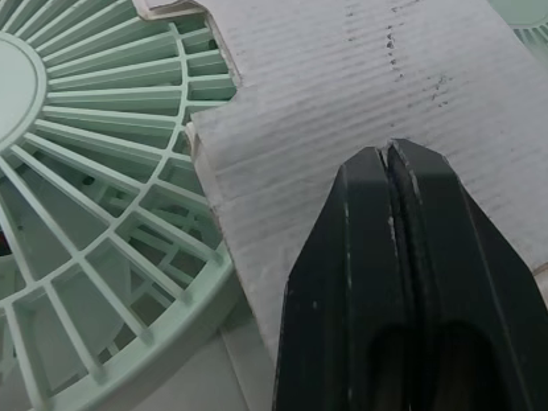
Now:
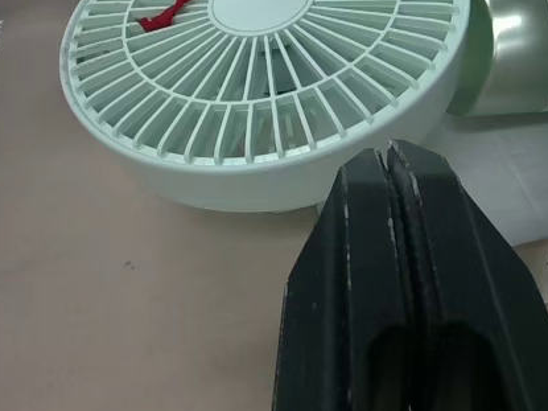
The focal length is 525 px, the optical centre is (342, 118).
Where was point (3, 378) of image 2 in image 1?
out of view
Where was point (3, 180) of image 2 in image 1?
out of view
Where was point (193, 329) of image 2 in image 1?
out of view
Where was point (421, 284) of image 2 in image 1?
on the gripper
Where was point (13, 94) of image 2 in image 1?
out of view
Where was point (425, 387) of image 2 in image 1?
on the gripper
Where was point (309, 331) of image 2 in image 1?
on the gripper
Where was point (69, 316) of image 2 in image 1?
out of view
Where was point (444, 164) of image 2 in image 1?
on the gripper
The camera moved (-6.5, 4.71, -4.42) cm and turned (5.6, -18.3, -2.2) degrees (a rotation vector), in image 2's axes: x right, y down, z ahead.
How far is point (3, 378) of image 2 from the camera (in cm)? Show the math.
Same point in image 1: out of view, so can't triangulate
Depth by eye ~ 16.7 cm
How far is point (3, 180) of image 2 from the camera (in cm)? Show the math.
Same point in image 1: out of view, so can't triangulate
Depth by eye ~ 22.1 cm
